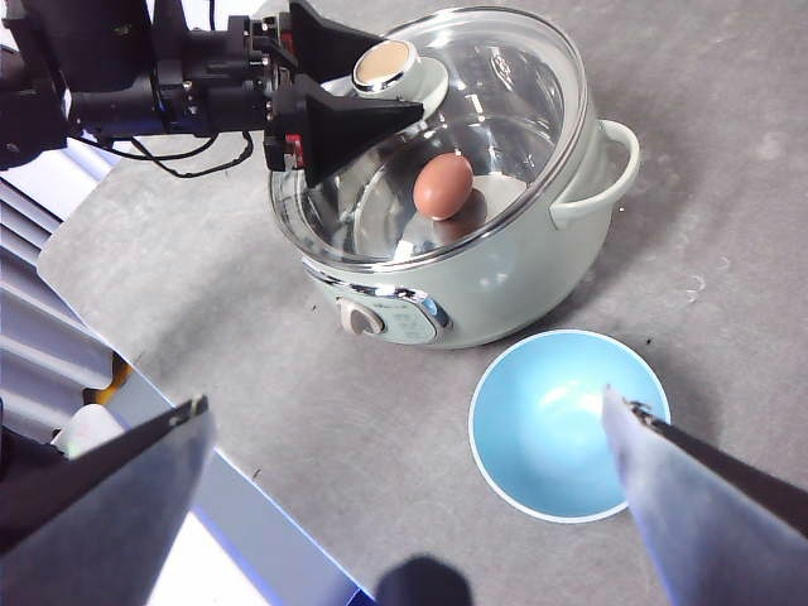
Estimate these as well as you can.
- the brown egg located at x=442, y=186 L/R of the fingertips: right
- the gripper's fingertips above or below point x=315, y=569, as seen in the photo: above
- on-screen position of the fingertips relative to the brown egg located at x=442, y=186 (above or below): below
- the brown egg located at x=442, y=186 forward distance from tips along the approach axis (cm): 33
